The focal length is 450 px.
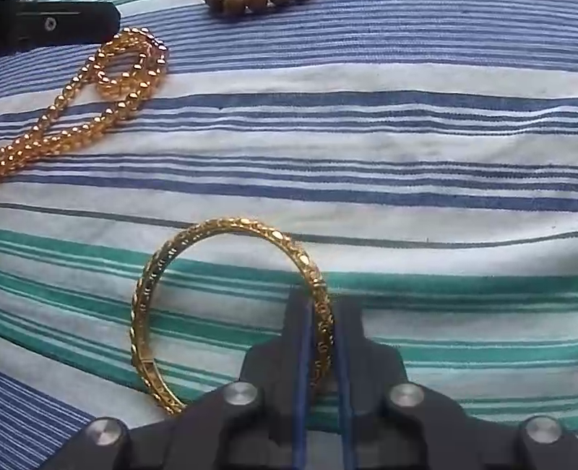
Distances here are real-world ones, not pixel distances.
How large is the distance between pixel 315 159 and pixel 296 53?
57mm

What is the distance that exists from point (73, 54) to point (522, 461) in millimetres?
281

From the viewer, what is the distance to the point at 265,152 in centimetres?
16.2

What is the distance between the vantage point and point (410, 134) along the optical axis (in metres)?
0.15

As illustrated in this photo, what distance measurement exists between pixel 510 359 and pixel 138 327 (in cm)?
11.8

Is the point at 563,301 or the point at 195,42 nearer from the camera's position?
the point at 563,301

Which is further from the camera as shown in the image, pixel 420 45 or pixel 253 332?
pixel 420 45

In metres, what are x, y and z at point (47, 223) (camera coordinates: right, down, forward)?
(-0.110, -0.002, 0.181)

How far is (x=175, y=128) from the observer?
0.18 m

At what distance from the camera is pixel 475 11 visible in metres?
0.16

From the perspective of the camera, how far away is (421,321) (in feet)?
0.41

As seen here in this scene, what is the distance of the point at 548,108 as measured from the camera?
136 millimetres

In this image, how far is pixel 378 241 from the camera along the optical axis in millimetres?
137

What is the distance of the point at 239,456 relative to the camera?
0.07 metres

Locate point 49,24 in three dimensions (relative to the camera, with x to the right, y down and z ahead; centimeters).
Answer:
(-9.2, -7.6, 13.6)

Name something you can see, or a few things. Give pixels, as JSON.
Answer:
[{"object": "gold filigree bangle", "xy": [147, 285]}]

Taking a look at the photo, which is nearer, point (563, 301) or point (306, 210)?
point (563, 301)

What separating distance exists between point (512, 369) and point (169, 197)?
0.13m
